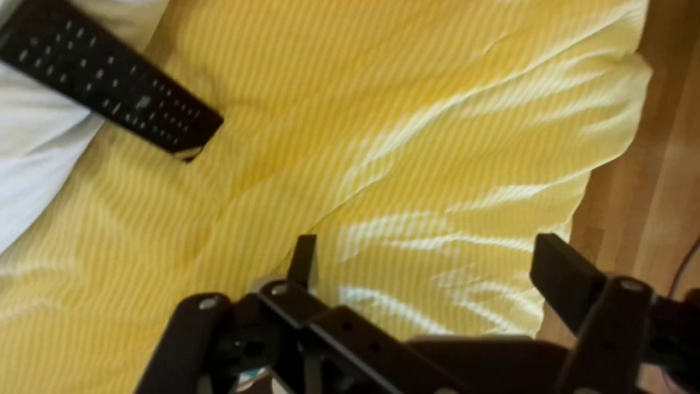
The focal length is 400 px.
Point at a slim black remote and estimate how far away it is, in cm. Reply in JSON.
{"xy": [57, 45], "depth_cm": 26.0}
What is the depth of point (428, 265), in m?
0.342
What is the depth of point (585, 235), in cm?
151.1
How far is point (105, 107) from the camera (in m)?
0.301
